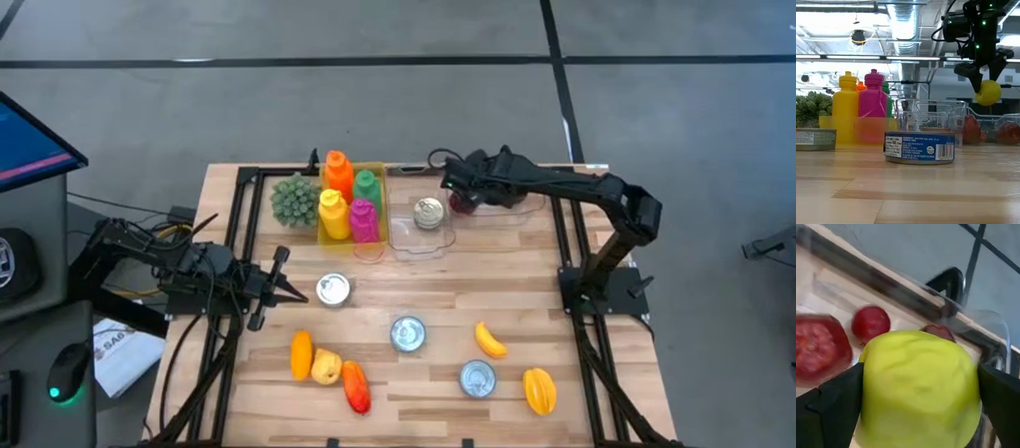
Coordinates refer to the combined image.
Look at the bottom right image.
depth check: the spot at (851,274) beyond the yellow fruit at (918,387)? Yes.
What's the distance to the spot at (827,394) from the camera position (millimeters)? 69 millimeters.
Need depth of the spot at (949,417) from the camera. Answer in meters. 0.08 meters.
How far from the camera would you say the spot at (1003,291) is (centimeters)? 183 centimeters.
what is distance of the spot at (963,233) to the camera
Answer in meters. 1.71 meters.
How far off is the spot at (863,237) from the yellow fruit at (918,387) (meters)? 1.36 meters.
